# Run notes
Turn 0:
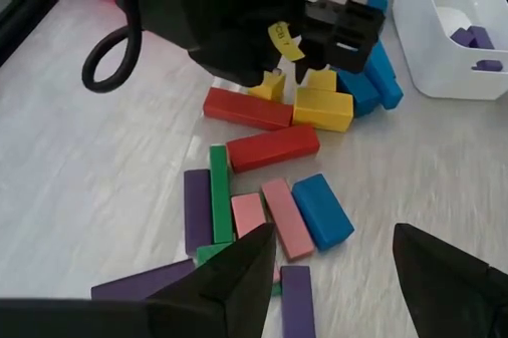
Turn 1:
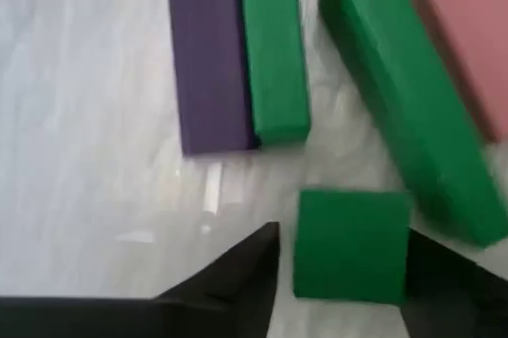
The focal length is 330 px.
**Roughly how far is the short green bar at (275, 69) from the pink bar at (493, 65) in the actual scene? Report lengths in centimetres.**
6.8

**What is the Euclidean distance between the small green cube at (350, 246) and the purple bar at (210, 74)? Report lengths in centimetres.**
6.6

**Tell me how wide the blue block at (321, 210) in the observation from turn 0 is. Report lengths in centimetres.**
3.5

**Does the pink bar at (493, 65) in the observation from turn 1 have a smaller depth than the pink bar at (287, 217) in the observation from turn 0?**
Yes.

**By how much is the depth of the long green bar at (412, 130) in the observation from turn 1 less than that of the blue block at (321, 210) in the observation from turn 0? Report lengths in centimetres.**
19.8

